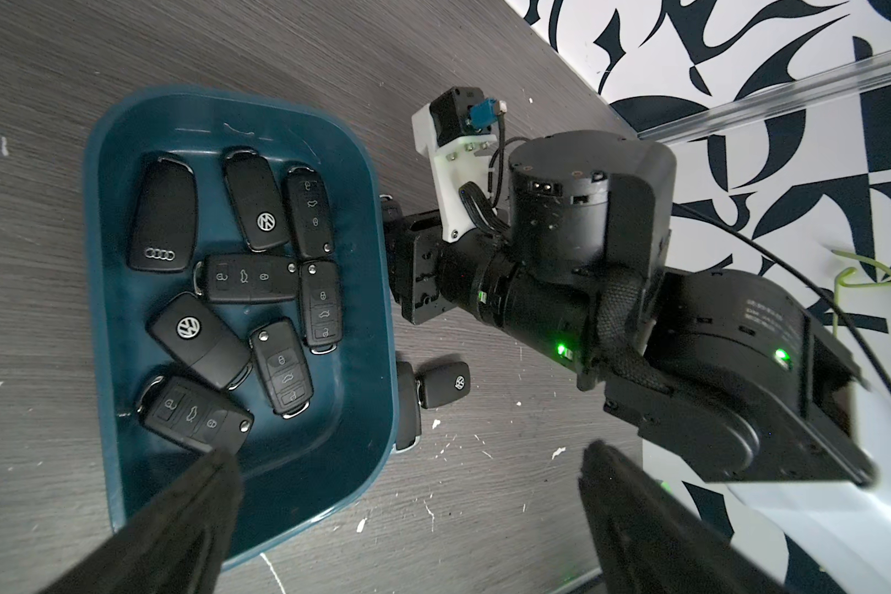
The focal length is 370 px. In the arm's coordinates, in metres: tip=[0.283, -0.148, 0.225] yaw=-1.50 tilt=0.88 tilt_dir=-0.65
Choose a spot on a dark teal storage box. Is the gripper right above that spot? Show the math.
Dark teal storage box: pixel (303, 457)
Spot straight below the gripper: (224, 380)
Error right in the image ≈ 0.060 m
Error up in the image ≈ -0.059 m
Image right, in the arm's axes = (cos(yaw), sin(yaw)) = (cos(-1.50), sin(-1.50)) = (0.071, -0.997)
Image up, in the arm's axes = (-sin(yaw), cos(yaw)) = (0.997, 0.071)
Move = error right × image right + error up × image up = 0.060 × (0.071, -0.997) + (-0.059) × (0.997, 0.071) = (-0.055, -0.064) m
New position = tip + move = (0.283, -0.148) + (-0.055, -0.064) = (0.228, -0.212) m
Distance to move = √((-0.055)² + (-0.064)²) = 0.084 m
Lined up (within 0.02 m)? 0.084 ≥ 0.02, so no
